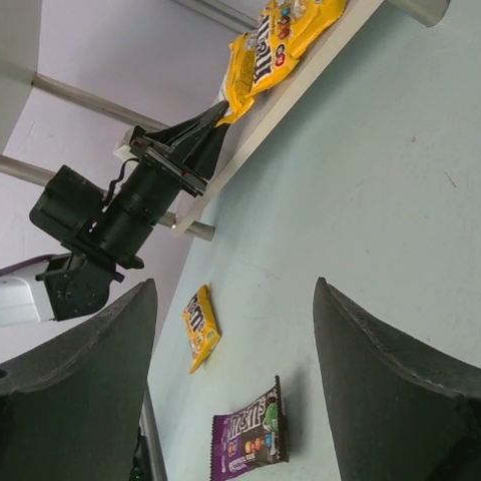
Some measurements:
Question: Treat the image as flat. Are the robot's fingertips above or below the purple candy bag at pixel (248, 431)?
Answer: above

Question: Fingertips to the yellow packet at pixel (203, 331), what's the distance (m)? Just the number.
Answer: 0.426

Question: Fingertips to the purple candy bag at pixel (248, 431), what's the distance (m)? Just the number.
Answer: 0.260

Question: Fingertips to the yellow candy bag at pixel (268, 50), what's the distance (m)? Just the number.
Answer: 0.323

